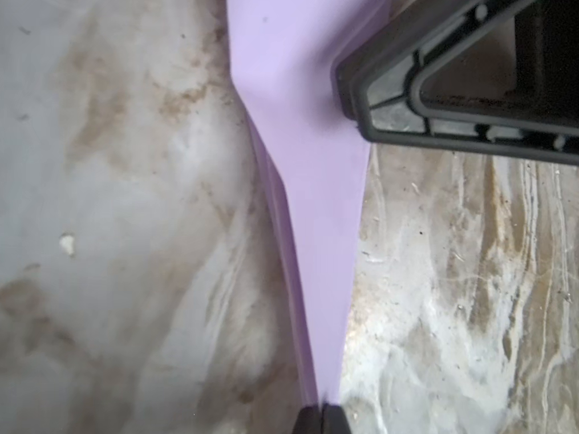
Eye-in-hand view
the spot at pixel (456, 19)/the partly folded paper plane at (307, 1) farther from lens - The partly folded paper plane at (307, 1)
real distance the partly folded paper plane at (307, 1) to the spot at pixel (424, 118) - 45 millimetres
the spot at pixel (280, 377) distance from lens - 101 millimetres
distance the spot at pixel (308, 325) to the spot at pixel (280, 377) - 14 millimetres
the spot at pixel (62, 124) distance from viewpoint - 86 millimetres
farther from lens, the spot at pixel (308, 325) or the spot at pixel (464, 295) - The spot at pixel (464, 295)
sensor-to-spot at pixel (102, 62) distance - 90 millimetres
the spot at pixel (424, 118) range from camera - 89 millimetres
